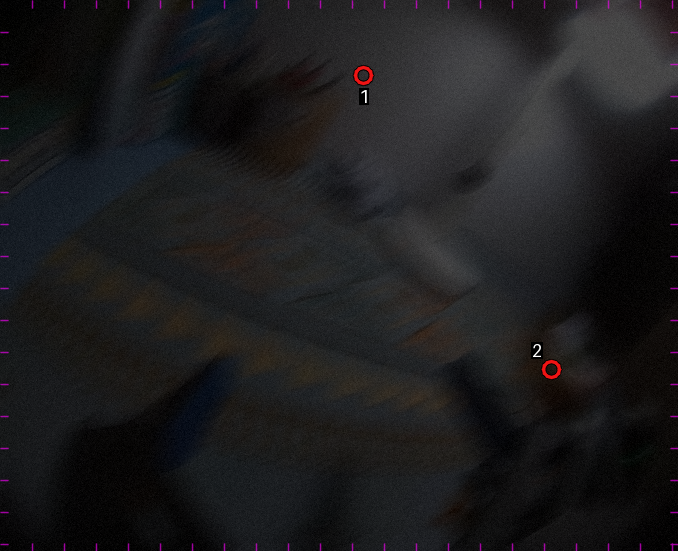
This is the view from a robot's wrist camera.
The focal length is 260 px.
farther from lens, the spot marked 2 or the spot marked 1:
The spot marked 1
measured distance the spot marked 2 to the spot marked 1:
0.480 m
